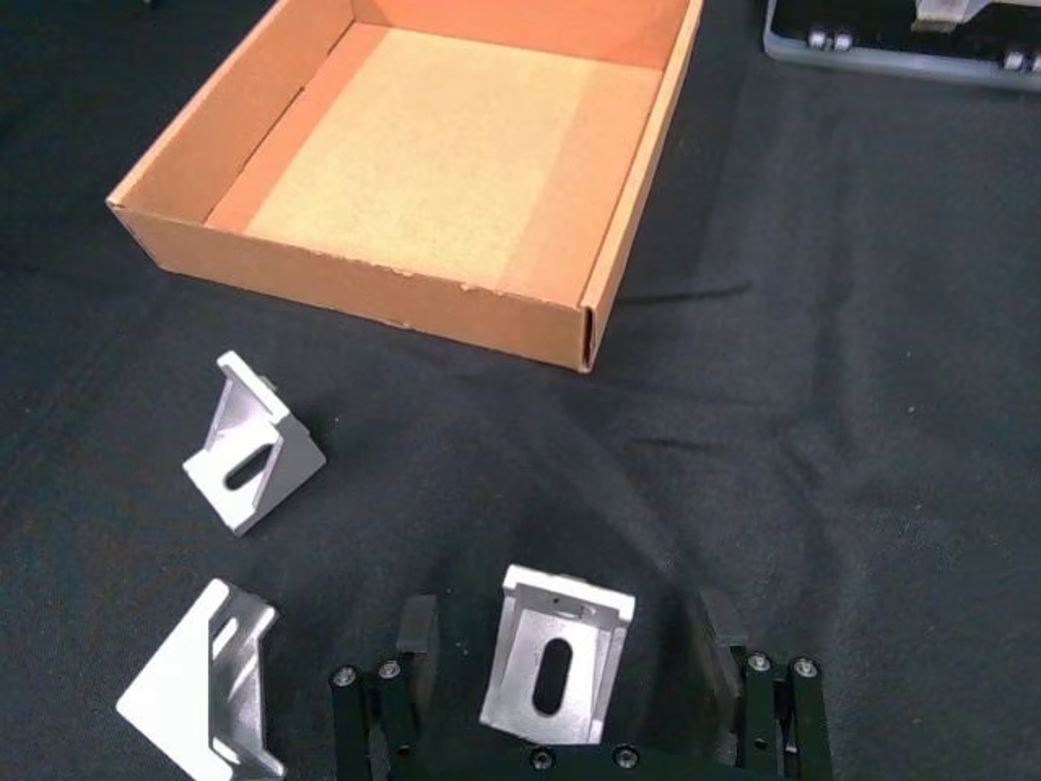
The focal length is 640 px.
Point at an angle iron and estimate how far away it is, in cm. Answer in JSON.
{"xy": [553, 667], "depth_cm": 19.6}
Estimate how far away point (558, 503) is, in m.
0.23
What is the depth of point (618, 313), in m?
0.27
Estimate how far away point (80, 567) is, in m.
0.22
